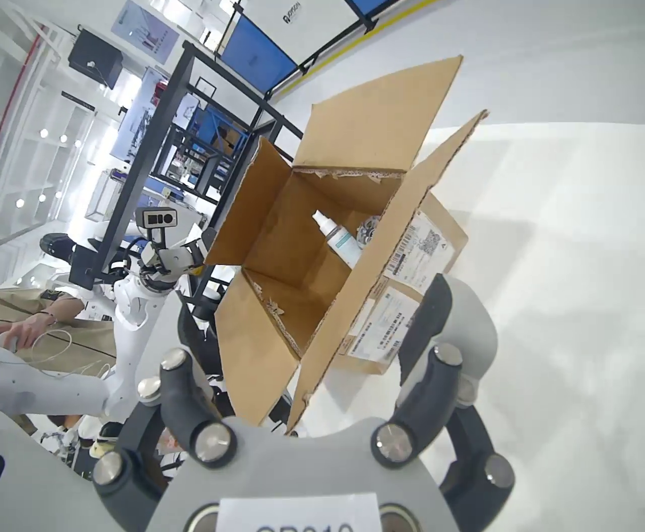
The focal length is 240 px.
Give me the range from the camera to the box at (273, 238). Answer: ~516 mm.
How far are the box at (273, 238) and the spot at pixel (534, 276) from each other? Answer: ~428 mm.
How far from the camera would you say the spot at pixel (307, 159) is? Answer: ~434 mm.
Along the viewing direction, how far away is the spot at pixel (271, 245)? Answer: ~519 mm.
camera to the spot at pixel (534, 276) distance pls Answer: ~260 mm.
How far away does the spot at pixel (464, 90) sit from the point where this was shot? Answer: ~1233 mm.
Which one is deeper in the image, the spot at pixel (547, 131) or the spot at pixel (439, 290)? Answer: The spot at pixel (547, 131).
